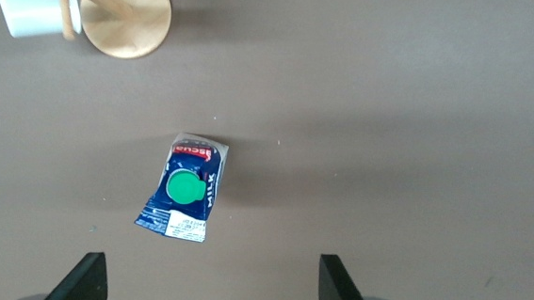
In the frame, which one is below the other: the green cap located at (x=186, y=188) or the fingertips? The fingertips appear below the green cap located at (x=186, y=188) in the frame.
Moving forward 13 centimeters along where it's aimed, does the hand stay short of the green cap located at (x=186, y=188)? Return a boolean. True
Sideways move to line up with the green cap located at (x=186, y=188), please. It comes to 37 millimeters left.
